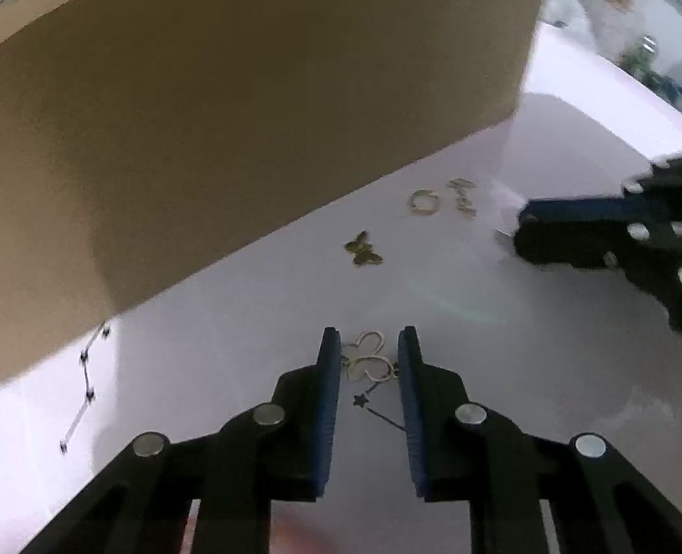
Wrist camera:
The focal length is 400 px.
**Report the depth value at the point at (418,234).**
From the viewpoint of this photo, the point at (418,234) is 154 millimeters away.

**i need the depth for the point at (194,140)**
Looking through the camera, the point at (194,140) is about 103 millimeters away.

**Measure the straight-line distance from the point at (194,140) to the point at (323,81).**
distance from the point at (194,140) to the point at (323,81) is roughly 43 millimeters

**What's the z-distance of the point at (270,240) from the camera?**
The depth of the point at (270,240) is 156 millimeters.

